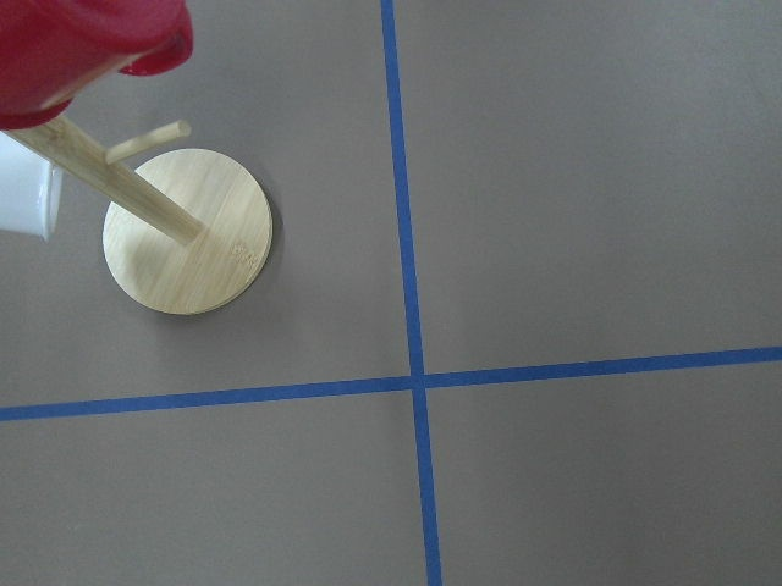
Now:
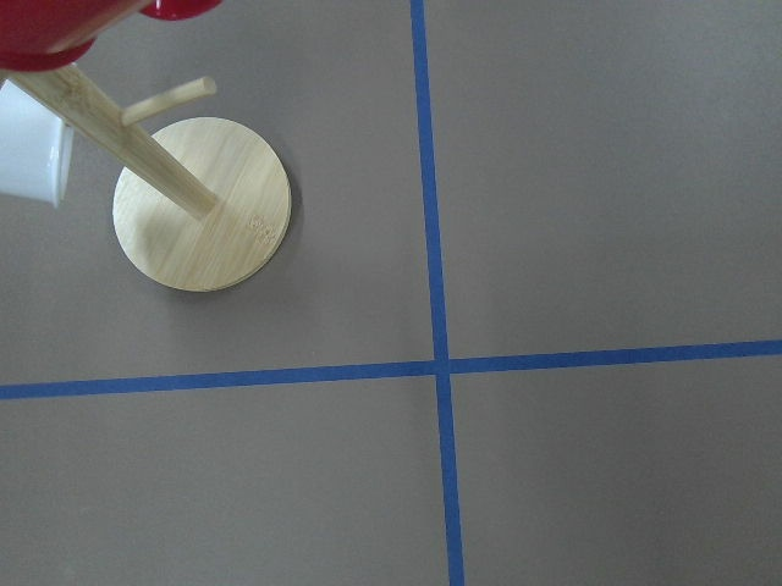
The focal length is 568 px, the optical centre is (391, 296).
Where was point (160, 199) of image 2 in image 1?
[147, 227]
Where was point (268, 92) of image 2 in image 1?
[249, 123]
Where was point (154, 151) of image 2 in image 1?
[137, 186]
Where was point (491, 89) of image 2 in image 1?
[461, 116]
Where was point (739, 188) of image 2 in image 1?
[699, 205]
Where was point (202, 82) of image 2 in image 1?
[177, 125]
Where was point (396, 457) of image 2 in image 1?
[376, 469]
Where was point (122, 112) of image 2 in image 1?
[106, 153]
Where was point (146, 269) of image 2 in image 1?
[134, 294]
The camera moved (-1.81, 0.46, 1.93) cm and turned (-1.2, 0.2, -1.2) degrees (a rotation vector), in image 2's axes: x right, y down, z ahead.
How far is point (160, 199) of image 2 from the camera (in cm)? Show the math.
Same point in image 1: (147, 227)
Lens distortion: small
Without the rotation = (147, 227) rotated by (1.2, -0.2, 1.2) degrees = (146, 210)
Disparity in x = 146 - 160 = -14 px
Pixels from centre = 146 - 391 = -245 px
Depth = (focal length * move right - pixels from centre * move ahead) / disparity = (568 * (-1.81) - (-245) * 1.93) / (-14) = (-1028.08 - (-472.85)) / (-14) = -555.23 / (-14) = 39.7 cm
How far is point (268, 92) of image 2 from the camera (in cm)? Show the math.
Same point in image 1: (249, 123)
Lens distortion: small
Without the rotation = (249, 123) rotated by (1.2, -0.2, 1.2) degrees = (250, 107)
Disparity in x = 250 - 268 = -18 px
Pixels from centre = 250 - 391 = -141 px
Depth = (focal length * move right - pixels from centre * move ahead) / disparity = (568 * (-1.81) - (-141) * 1.93) / (-18) = (-1028.08 - (-272.13)) / (-18) = -755.95 / (-18) = 42.0 cm
